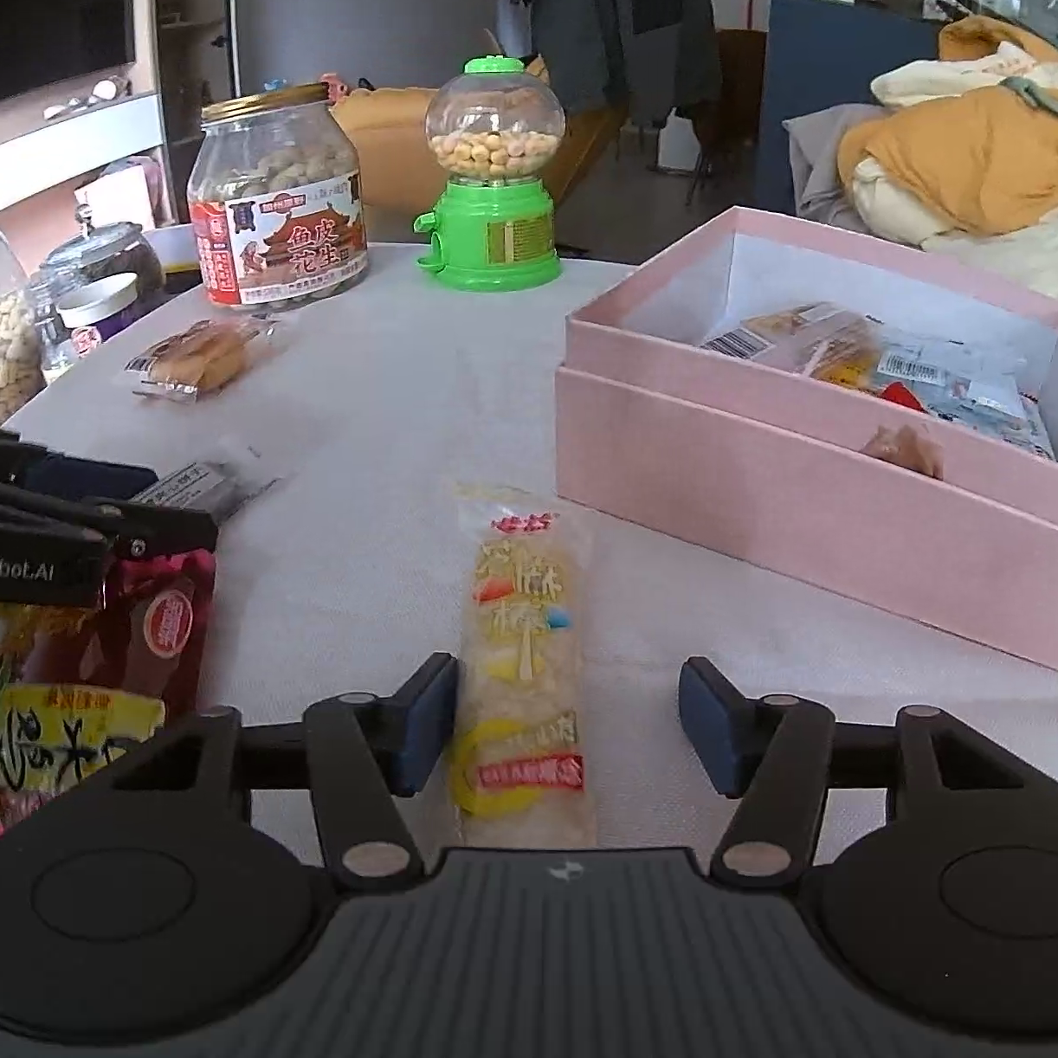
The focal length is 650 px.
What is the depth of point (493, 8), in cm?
375.3
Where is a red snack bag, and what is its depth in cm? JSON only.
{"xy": [30, 696], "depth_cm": 12.7}
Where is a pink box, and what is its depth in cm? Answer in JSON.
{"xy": [1026, 555], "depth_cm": 15.0}
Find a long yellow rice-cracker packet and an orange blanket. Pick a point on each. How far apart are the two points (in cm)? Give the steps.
Long yellow rice-cracker packet: pixel (516, 774), depth ≈ 11.3 cm
Orange blanket: pixel (988, 161), depth ≈ 65.9 cm
Difference in the image plane ≈ 80.6 cm
Depth difference = 65.9 − 11.3 = 54.6 cm
Distance = √(difference in the image plane² + depth difference²) = √(80.6² + 54.6²) = 97.4 cm
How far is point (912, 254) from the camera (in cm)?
28.3
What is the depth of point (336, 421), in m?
0.264
